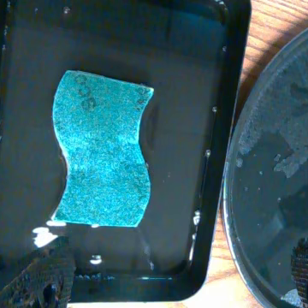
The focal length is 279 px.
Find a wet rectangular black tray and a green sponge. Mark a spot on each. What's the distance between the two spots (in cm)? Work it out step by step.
Wet rectangular black tray: at (228, 128), depth ≈ 25.1 cm
Green sponge: at (103, 150), depth ≈ 23.7 cm
Offset in the image plane ≈ 11.1 cm
Depth offset = 25.1 - 23.7 = 1.4 cm
Total distance = √(offset in the image plane² + depth offset²) = √(11.1² + 1.4²) = 11.2 cm
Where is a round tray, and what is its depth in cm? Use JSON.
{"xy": [293, 171], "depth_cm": 29.0}
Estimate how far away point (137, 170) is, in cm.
24.7
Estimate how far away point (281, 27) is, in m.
0.276
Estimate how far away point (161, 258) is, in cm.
26.3
